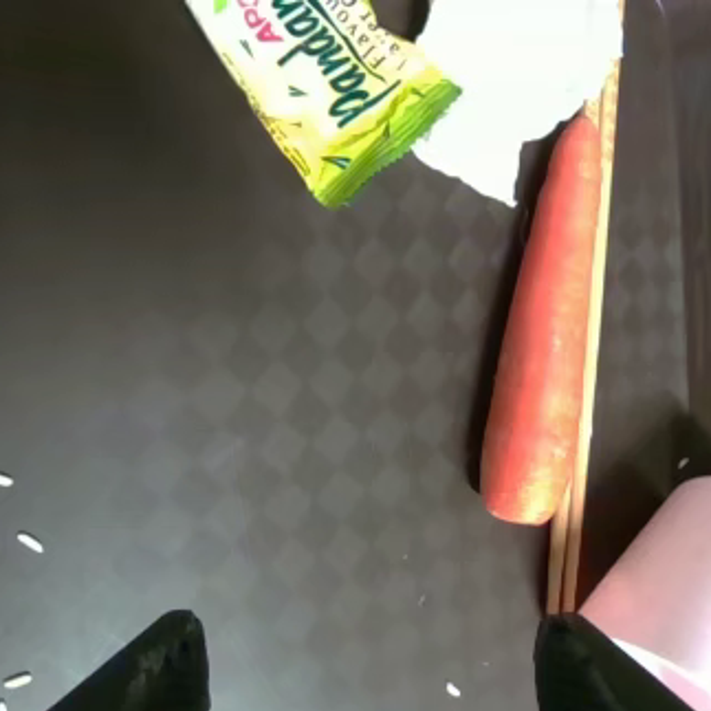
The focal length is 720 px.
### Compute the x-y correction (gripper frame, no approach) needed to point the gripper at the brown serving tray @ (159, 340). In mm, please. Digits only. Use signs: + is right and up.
(-58, +2)

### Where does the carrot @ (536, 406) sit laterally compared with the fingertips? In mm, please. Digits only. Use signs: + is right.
+51

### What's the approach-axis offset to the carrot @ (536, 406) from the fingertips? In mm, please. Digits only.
134

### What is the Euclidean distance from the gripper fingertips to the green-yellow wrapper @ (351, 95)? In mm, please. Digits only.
166

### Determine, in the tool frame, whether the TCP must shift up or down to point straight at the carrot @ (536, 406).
down

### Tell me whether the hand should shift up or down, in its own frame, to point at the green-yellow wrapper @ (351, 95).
up

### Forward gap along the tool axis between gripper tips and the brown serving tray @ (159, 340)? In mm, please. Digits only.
108

